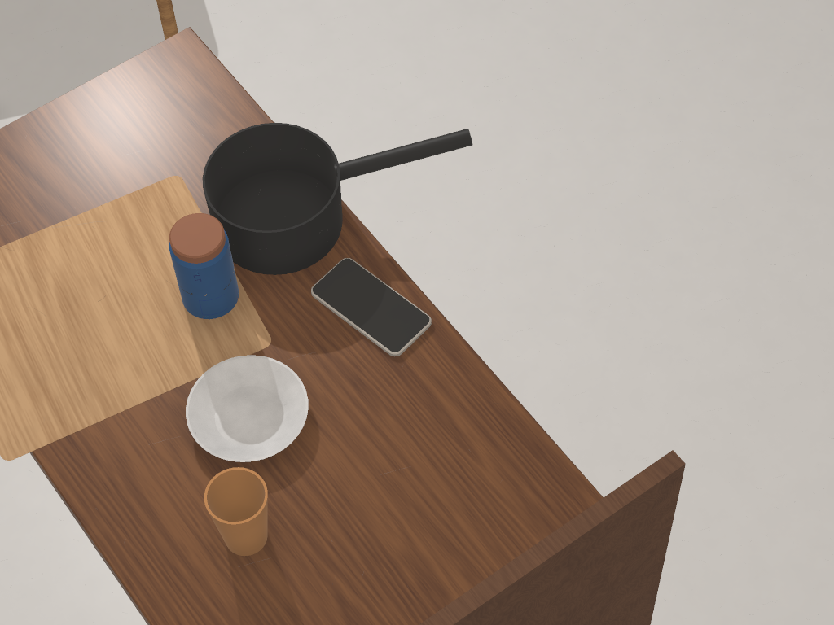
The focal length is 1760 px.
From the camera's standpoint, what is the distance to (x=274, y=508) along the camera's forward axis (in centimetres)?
202.9

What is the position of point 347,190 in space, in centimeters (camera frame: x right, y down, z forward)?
(-13.2, -23.3, 334.3)

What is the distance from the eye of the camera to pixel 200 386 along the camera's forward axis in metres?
2.097

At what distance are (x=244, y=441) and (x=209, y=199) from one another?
324 millimetres

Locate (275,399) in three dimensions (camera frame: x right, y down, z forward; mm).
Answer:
(-169, 104, 2103)

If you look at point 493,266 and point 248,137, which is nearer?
point 248,137

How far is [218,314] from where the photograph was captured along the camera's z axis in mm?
2160

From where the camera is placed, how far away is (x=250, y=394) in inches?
82.98

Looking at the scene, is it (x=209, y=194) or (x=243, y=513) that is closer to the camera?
(x=243, y=513)

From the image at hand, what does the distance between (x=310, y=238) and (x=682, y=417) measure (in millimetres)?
1108

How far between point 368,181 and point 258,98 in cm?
30.4

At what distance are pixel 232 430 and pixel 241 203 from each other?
0.332 metres

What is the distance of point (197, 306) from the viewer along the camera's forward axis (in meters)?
2.143

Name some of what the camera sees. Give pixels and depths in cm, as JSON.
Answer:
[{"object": "jar", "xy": [204, 266], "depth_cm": 207.1}, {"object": "phone", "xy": [371, 307], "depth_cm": 216.5}]

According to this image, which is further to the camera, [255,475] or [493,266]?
[493,266]

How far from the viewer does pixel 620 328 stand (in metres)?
3.159

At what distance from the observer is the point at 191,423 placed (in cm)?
206.8

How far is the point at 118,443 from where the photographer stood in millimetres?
2081
